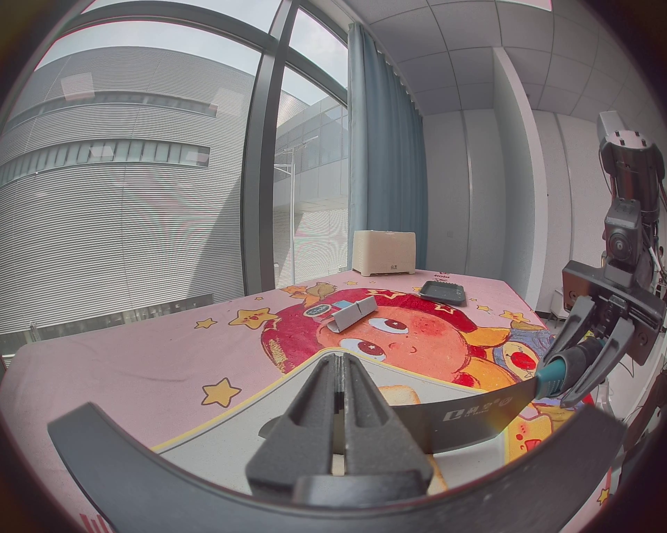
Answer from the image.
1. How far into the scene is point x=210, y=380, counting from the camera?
140mm
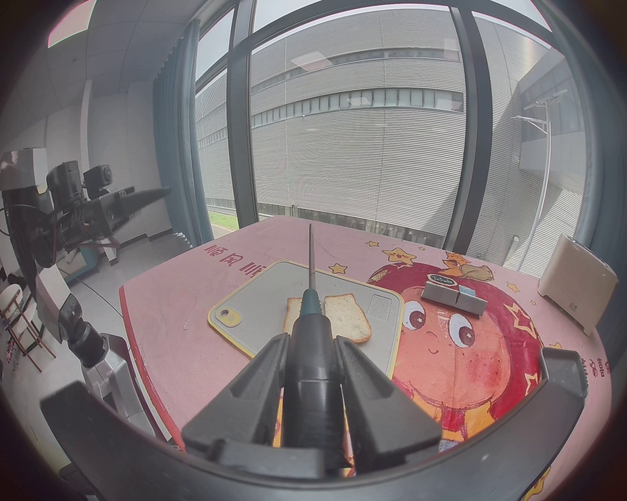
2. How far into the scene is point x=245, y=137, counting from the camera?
1107mm
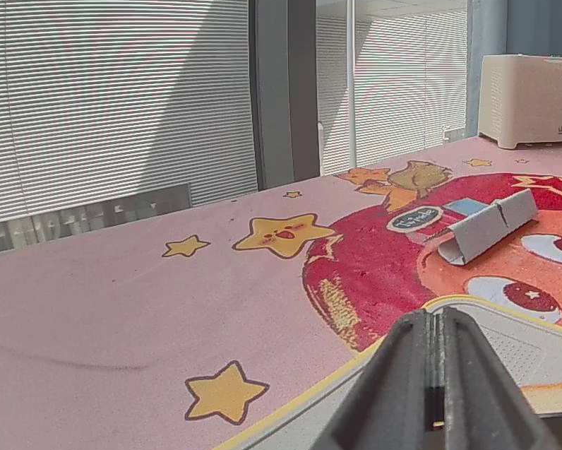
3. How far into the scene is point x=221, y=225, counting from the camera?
353mm
